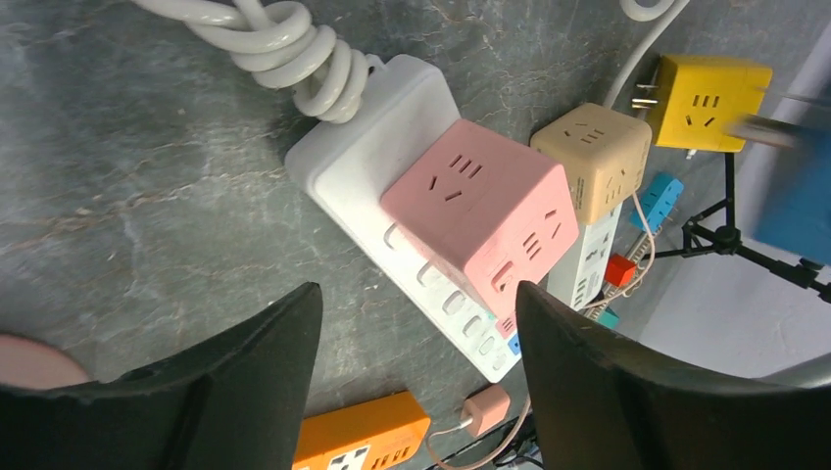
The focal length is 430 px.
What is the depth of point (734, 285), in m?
0.692
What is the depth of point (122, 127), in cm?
14.9
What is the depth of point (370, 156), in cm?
18.2
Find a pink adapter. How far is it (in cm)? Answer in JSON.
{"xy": [477, 203], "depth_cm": 17.0}
